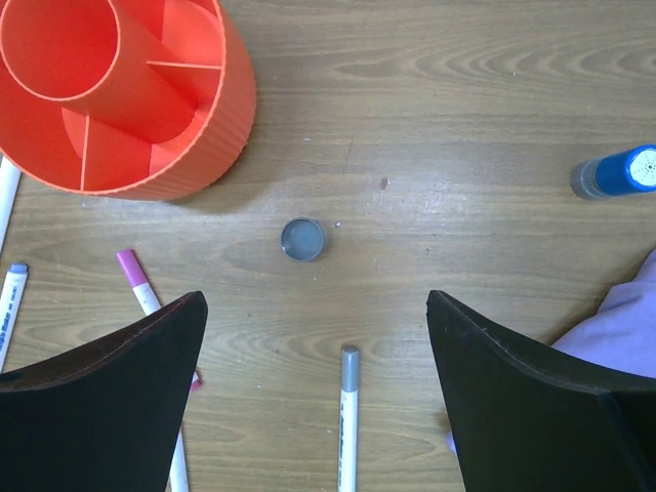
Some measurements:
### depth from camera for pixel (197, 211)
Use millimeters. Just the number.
313

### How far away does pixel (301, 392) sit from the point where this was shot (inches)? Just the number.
12.3

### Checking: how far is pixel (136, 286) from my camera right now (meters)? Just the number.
0.309

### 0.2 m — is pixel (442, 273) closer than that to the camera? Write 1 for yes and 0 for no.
0

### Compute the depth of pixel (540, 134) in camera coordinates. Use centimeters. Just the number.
29.2

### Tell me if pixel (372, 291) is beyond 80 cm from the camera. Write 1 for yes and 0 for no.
0

